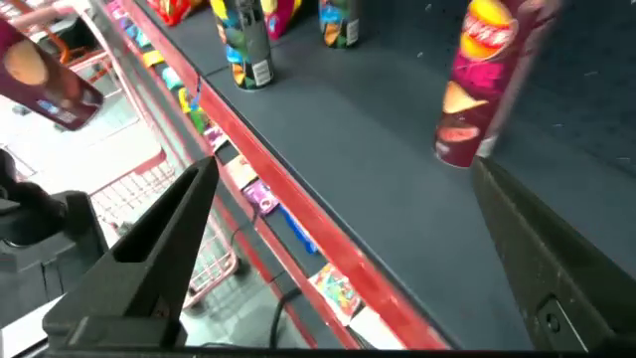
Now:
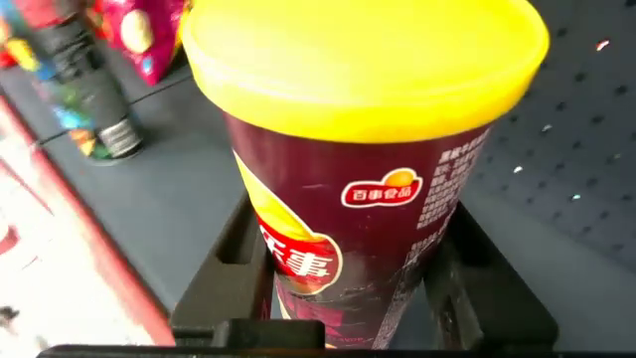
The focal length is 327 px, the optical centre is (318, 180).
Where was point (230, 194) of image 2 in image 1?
[337, 116]
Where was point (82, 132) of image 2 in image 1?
[238, 67]
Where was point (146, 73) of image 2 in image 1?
[271, 30]
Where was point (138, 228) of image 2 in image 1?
[276, 132]
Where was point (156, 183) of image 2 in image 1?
[285, 106]
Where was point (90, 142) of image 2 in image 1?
[242, 75]
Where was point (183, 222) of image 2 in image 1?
[306, 131]
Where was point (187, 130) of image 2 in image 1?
[303, 72]
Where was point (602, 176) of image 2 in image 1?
out of view
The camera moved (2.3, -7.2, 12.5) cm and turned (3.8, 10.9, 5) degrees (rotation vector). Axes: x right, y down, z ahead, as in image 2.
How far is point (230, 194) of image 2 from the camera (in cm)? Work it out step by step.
In image 1: (337, 116)
Lens distortion: small
Corrected for the turn = (337, 116) rotated by (-3.8, -10.9, -5) degrees = (270, 139)
Shift in y = 139 - 194 = -55 px
Pixels from centre = 139 - 180 = -41 px
Depth = (focal length * move down - pixels from centre * move ahead) / shift = (327 * (-7.2) - (-41) * 12.5) / (-55) = (-2354.4 - (-512.5)) / (-55) = -1841.9 / (-55) = 33.5 cm
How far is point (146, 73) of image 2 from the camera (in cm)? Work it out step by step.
In image 1: (271, 30)
Lens distortion: small
Corrected for the turn = (271, 30) rotated by (-3.8, -10.9, -5) degrees = (195, 56)
Shift in x = 195 - 146 = 49 px
Pixels from centre = 195 - 318 = -123 px
Depth = (focal length * move right - pixels from centre * move ahead) / shift = (327 * 2.3 - (-123) * 12.5) / 49 = (752.1 - (-1537.5)) / 49 = 2289.6 / 49 = 46.7 cm
